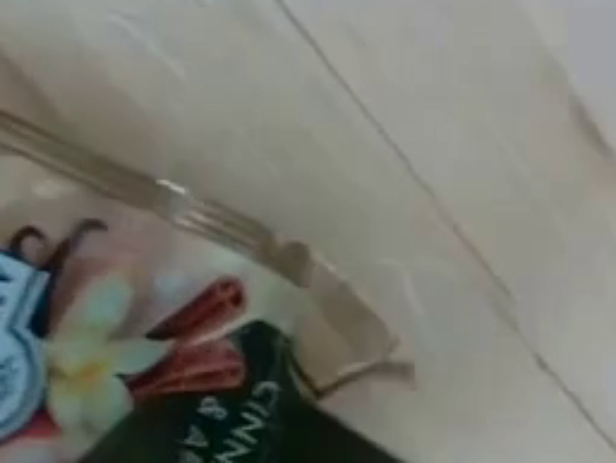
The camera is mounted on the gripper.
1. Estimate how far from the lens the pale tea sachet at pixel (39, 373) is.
approx. 85 mm
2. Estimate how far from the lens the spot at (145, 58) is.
approx. 88 mm
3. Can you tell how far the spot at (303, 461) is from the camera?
approx. 92 mm
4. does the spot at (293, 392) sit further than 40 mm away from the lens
yes
